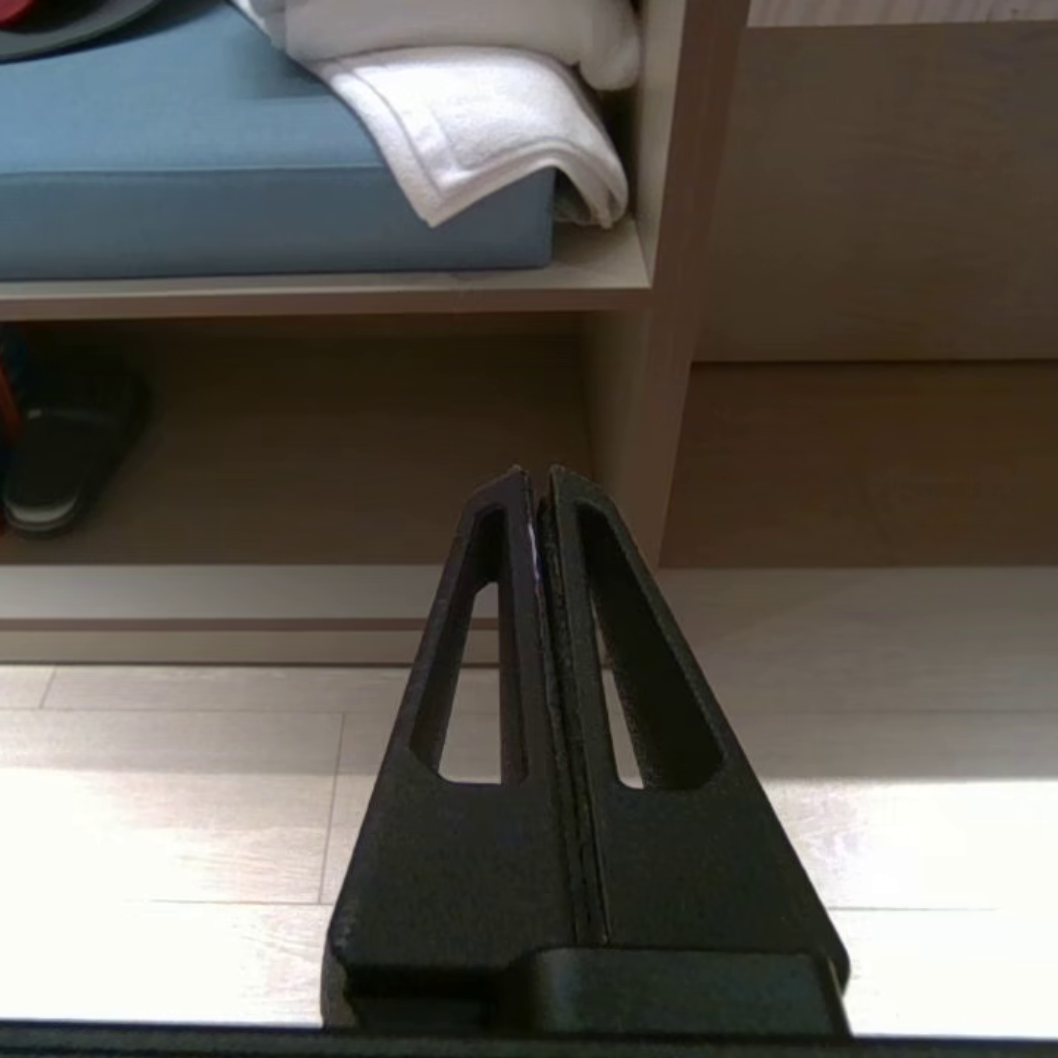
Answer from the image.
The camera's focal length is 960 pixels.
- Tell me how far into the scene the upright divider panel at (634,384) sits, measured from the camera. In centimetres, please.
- 75.0 centimetres.
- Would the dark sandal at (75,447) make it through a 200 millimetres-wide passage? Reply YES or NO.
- YES.
